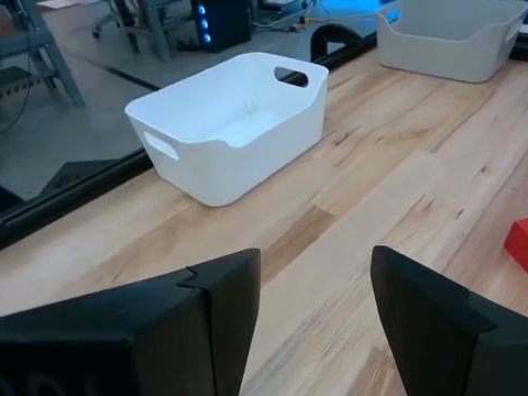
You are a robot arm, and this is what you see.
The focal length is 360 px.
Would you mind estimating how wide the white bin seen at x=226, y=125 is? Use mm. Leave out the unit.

207

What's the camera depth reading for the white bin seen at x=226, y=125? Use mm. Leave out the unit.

482

